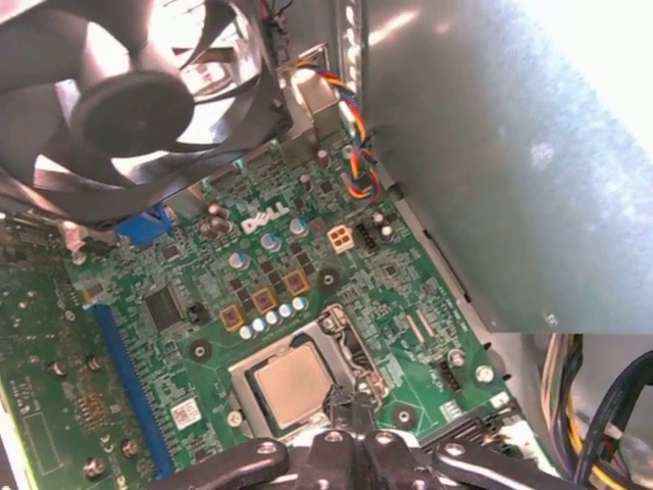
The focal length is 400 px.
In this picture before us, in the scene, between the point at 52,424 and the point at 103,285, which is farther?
the point at 103,285

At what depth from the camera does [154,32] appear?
0.391ft

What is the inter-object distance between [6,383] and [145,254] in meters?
0.09

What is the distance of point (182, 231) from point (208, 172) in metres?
0.06

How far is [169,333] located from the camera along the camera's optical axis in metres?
0.21

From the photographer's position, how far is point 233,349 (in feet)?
0.68

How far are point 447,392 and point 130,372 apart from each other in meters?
0.16

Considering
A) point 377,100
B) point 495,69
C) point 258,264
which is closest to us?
point 495,69

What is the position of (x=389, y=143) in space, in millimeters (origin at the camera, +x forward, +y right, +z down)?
(202, 31, -53)

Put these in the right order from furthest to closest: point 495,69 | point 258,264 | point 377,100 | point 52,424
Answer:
point 258,264 → point 377,100 → point 52,424 → point 495,69

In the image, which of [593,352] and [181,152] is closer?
[181,152]

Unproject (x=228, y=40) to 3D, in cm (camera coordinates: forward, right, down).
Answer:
(15.2, -3.7, -8.0)

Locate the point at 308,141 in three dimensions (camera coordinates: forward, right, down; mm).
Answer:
(209, -9, -56)

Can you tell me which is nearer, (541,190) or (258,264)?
(541,190)

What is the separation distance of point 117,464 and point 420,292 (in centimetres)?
15.7

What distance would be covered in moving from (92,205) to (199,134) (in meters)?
0.05

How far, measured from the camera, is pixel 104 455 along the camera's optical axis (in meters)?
0.16

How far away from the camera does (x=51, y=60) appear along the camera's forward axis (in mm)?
102

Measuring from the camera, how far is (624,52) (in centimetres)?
6.9

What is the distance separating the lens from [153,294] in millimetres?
215

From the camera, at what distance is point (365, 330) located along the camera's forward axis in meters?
0.20

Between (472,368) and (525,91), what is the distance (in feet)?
0.48

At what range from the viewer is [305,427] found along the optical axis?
0.631 feet
